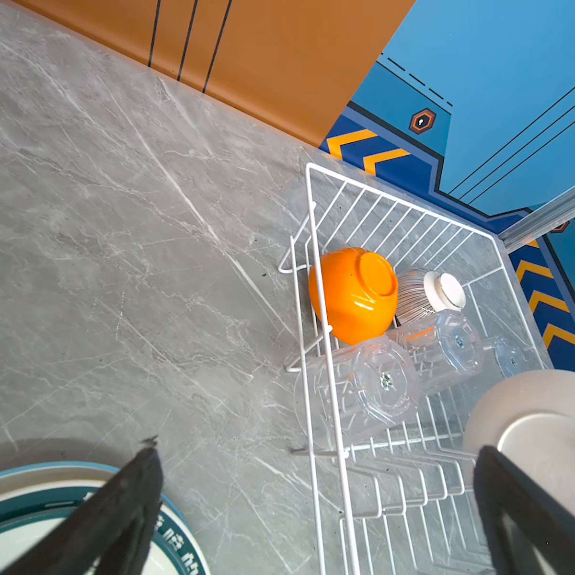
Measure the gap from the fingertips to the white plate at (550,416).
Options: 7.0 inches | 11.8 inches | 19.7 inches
11.8 inches

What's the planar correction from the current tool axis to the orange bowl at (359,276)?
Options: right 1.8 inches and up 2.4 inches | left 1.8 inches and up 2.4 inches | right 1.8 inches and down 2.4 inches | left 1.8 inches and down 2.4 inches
right 1.8 inches and down 2.4 inches

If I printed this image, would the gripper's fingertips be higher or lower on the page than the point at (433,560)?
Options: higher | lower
higher

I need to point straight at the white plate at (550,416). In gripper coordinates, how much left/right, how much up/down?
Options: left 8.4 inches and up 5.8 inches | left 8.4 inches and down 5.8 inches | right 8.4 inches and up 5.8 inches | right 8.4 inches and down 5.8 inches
right 8.4 inches and down 5.8 inches

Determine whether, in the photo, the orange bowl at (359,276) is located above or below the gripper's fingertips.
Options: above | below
above

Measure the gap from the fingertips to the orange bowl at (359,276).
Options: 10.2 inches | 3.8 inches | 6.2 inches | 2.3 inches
10.2 inches

